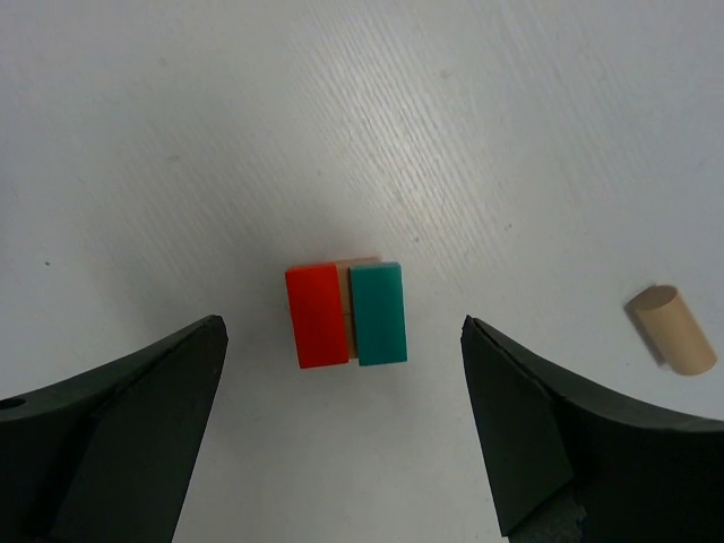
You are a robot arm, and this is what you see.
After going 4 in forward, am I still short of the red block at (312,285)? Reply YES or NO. NO
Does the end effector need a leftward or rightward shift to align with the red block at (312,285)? Left
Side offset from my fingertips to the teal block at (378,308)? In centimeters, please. Right 1.4 cm
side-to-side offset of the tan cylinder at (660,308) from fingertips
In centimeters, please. Right 17.2 cm
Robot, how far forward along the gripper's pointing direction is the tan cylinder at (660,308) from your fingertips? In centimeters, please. ~6.1 cm
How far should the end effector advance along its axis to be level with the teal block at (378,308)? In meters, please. ~0.044 m
